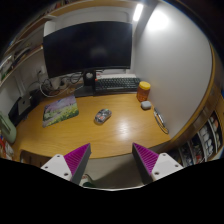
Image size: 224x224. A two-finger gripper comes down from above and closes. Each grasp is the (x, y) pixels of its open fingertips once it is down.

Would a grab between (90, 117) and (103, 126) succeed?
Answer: No

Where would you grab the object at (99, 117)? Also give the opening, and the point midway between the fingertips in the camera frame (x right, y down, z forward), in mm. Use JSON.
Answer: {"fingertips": [[95, 114], [107, 122]], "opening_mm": 89, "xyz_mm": [-59, 35, 460]}

